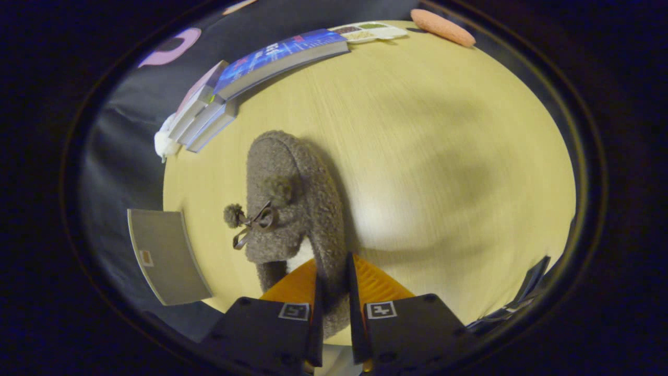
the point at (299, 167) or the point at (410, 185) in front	The point at (299, 167)
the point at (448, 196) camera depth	0.145 m
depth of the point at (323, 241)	0.123 m
